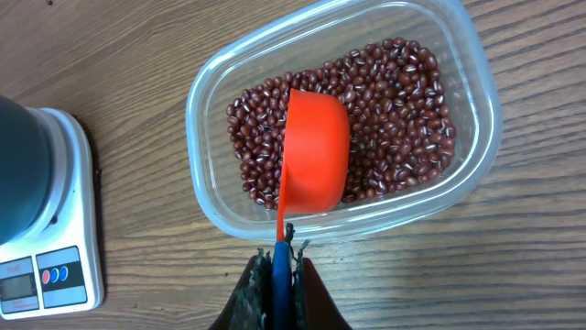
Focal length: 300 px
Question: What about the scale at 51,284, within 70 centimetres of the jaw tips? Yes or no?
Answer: yes

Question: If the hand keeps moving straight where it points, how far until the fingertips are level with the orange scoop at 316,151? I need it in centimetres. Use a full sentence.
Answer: The fingertips would draw level with the orange scoop at 316,151 after a forward move of 4.4 centimetres.

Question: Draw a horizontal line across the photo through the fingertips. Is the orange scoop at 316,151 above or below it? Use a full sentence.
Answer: In the photo, the orange scoop at 316,151 is above the fingertips.

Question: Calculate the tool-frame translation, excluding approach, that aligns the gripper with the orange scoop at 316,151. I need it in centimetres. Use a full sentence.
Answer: To line the gripper up with the orange scoop at 316,151 in its own frame, it should move 1.1 centimetres right and 2.4 centimetres up.

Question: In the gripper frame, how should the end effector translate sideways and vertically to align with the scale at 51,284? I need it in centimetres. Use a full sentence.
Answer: To center the scale at 51,284 on the tool axis, the gripper moves 24.5 centimetres left and 16.6 centimetres down.

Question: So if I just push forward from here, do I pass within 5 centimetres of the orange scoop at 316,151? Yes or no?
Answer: yes

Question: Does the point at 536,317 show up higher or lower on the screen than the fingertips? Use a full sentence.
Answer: In the image, the point at 536,317 appears lower than the fingertips.

